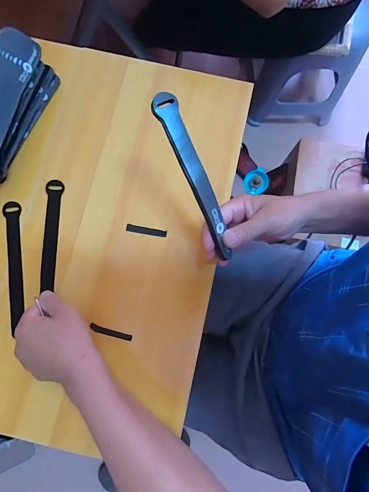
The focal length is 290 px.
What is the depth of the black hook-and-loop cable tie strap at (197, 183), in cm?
32.6
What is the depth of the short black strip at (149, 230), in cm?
43.4
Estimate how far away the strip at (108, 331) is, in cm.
40.7
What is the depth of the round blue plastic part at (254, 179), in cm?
74.5
